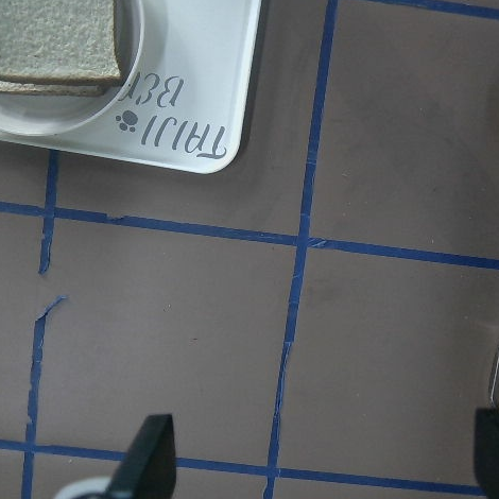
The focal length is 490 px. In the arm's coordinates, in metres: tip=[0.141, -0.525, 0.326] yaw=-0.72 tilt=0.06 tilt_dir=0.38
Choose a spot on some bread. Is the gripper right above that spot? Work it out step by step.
Bread: at (50, 36)
Going straight down, the gripper lands at: (288, 291)
Offset right in the picture ≈ -0.200 m
Offset up in the picture ≈ 0.229 m
Picture right, in the arm's axes = (cos(yaw), sin(yaw)) = (cos(-0.72), sin(-0.72)) = (0.752, -0.659)
Picture up, in the arm's axes = (-sin(yaw), cos(yaw)) = (0.659, 0.752)
Move = offset right × picture right + offset up × picture up = -0.200 × (0.752, -0.659) + 0.229 × (0.659, 0.752) = (0.001, 0.304) m
Target = tip + move = (0.141, -0.525) + (0.001, 0.304) = (0.142, -0.221) m
Length of the move = √(0.001² + 0.304²) = 0.304 m
Lined up (within 0.02 m)? 0.304 ≥ 0.02, so no
